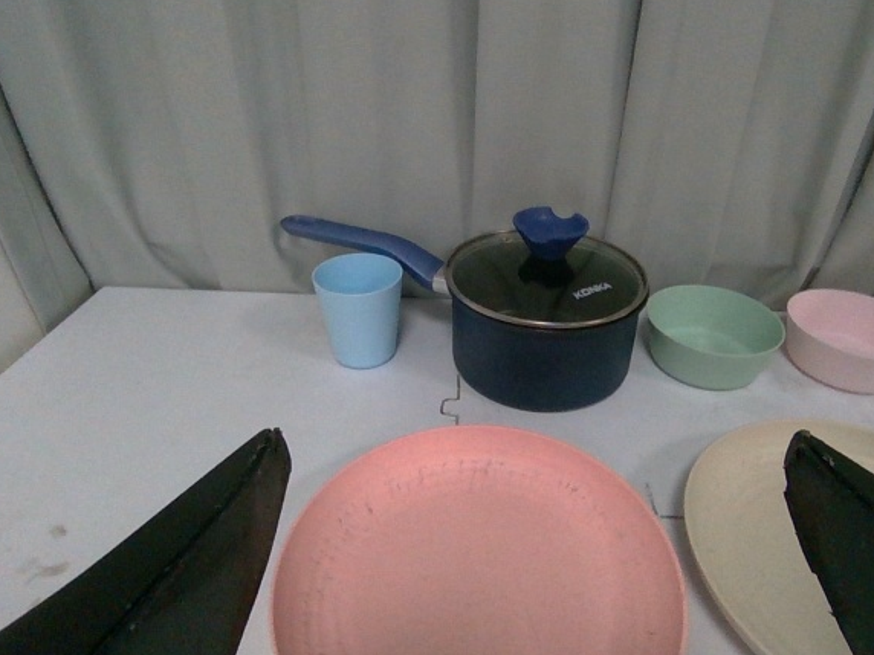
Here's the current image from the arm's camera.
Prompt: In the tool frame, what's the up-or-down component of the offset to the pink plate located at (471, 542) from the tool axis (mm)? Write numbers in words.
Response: down: two hundred fifty-five millimetres

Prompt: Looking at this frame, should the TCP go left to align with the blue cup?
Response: yes

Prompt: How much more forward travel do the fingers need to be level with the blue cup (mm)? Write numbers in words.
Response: three hundred seventy millimetres

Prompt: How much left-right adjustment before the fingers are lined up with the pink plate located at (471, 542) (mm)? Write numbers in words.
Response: left: seven millimetres

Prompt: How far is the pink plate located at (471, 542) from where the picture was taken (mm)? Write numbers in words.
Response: three hundred eighty-eight millimetres

